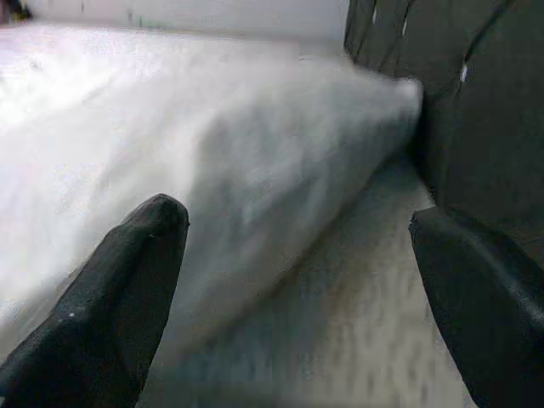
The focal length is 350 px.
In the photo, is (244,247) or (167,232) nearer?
(167,232)

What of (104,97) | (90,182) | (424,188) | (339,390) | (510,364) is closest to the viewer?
(510,364)

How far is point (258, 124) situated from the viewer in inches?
11.57

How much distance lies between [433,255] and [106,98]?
0.317 m

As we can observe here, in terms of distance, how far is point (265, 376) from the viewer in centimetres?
26.4

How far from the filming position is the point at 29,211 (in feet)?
0.683

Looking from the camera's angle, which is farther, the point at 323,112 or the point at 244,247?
the point at 323,112

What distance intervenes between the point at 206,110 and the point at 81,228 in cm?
14.7

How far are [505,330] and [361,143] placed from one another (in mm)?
319

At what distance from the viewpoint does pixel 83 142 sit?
251 mm

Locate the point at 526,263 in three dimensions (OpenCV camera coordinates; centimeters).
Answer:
(4.9, 1.2, 6.7)

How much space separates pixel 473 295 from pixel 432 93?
52.1 centimetres

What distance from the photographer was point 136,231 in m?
0.074

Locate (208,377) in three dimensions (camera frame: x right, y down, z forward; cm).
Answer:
(-4.7, 13.1, 25.7)

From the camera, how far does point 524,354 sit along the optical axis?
60 mm

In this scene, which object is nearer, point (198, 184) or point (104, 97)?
point (198, 184)

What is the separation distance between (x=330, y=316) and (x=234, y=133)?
0.606 feet

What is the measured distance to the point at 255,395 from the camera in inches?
9.90

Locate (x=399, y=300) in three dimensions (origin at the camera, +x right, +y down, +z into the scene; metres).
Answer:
(0.125, 0.098, 0.343)

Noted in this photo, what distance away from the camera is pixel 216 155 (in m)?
0.244

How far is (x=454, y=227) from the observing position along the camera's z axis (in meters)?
0.082

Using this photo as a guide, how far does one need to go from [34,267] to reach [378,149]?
343 millimetres

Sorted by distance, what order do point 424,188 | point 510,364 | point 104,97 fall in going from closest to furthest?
point 510,364, point 104,97, point 424,188
